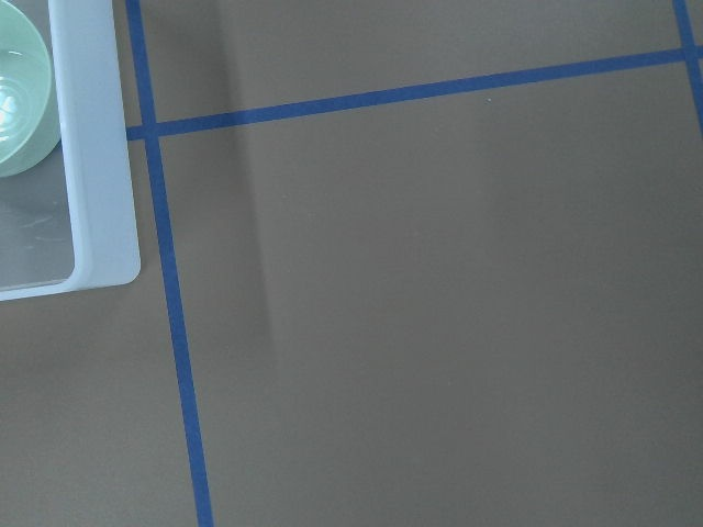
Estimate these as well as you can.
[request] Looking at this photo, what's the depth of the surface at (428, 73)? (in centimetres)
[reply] 37.2 centimetres
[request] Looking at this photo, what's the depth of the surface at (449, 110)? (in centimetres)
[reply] 37.1 centimetres
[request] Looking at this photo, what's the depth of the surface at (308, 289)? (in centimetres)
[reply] 36.0 centimetres
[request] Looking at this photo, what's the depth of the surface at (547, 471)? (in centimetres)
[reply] 35.9 centimetres
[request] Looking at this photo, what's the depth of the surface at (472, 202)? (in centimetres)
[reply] 36.8 centimetres
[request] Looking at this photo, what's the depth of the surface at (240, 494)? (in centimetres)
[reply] 35.0 centimetres
